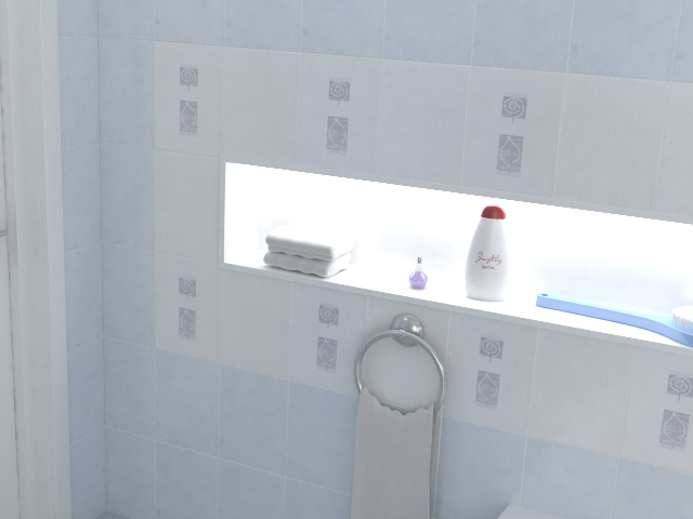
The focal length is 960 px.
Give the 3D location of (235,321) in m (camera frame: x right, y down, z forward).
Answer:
(-0.35, 0.20, 3.03)

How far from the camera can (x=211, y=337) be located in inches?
121

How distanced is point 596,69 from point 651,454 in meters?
1.02

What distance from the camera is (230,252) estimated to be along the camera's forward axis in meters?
3.01

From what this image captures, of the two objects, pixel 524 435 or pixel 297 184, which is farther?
pixel 297 184

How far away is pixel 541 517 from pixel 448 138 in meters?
1.09

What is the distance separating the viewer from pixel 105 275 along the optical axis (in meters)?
3.21

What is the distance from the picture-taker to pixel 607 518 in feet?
8.63

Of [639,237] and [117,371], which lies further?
[117,371]

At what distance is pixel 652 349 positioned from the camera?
2478 mm

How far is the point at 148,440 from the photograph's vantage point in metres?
3.29

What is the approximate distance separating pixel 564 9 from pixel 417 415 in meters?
1.18

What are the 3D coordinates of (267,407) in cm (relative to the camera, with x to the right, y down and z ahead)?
(-25, 47, 304)

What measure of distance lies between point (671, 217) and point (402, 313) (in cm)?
80

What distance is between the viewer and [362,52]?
8.68ft

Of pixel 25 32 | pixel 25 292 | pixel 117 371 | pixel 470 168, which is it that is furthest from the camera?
pixel 117 371

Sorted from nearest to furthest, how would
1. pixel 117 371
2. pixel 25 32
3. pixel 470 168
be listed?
pixel 470 168 → pixel 25 32 → pixel 117 371

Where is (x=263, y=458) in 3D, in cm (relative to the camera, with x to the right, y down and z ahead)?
(-27, 64, 310)

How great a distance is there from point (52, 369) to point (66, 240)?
411mm

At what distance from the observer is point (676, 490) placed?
8.30 feet

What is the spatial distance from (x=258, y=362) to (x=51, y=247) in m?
0.73

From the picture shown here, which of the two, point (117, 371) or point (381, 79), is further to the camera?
point (117, 371)

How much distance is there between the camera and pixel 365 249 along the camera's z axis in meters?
2.99
